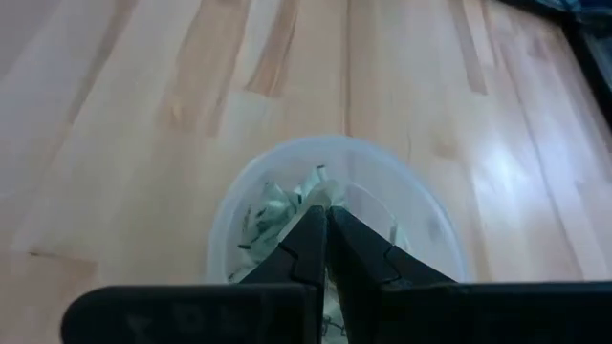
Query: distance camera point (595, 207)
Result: 30.6 cm, roughly.
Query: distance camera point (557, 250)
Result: 26.6 cm, roughly.
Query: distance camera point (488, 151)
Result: 29.6 cm, roughly.
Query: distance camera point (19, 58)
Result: 20.2 cm, roughly.
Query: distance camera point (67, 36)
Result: 21.9 cm, roughly.
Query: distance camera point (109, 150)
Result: 19.3 cm, roughly.
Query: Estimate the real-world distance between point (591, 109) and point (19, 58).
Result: I get 57.6 cm.
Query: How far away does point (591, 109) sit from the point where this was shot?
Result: Point (591, 109) sits about 38.7 cm away.
